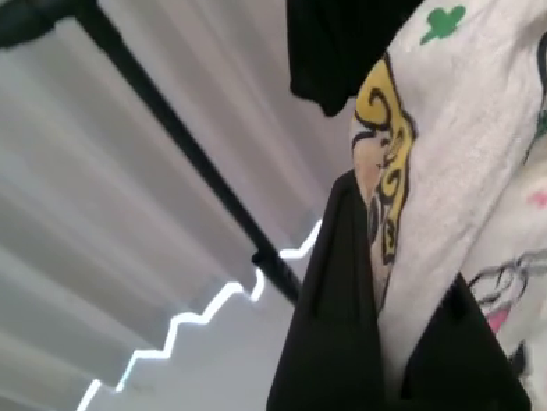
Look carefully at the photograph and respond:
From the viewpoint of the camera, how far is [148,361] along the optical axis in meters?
1.54

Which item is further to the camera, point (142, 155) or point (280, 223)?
point (280, 223)

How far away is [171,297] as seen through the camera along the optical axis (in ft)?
5.04

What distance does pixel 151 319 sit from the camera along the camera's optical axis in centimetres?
154.3

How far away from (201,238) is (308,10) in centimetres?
97.0

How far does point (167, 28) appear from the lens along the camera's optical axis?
1098mm

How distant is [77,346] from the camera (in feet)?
4.78

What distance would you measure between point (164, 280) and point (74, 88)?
65.5 cm

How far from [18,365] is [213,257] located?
2.042ft

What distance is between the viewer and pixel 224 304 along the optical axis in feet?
5.11

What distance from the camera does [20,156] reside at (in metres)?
1.13

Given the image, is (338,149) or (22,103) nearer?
(22,103)

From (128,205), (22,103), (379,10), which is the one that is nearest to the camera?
(379,10)

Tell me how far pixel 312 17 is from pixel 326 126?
2.566 feet

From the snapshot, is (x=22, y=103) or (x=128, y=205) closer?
(x=22, y=103)

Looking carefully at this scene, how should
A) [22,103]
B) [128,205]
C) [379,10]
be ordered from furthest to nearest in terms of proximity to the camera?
1. [128,205]
2. [22,103]
3. [379,10]

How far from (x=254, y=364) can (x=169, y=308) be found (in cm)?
36.7

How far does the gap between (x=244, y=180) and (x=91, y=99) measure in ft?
1.55

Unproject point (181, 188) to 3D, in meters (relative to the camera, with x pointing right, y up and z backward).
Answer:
(-0.263, 0.049, -1.360)

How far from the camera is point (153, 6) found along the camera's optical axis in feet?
3.48

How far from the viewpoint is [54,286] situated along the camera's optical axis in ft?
4.39

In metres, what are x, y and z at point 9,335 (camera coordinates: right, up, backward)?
(-0.723, -0.357, -1.342)

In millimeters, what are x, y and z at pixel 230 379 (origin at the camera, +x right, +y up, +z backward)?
(-123, -515, -1366)
